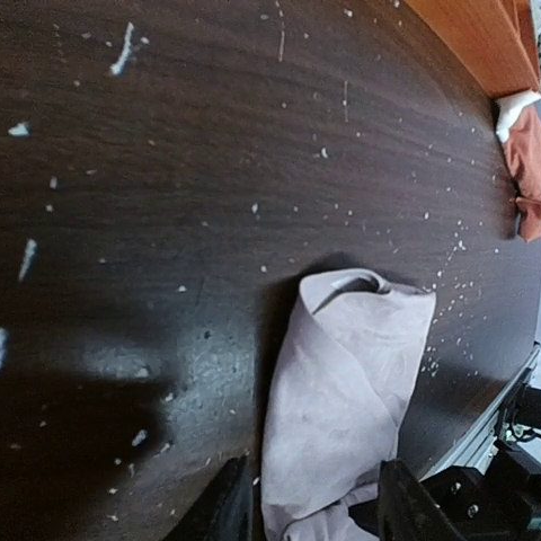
the cloth at (356, 374) lateral displacement from the gripper axis	0.6in to the right.
jaw tips to the cloth at (356, 374) forward along the approach axis	2.1in.
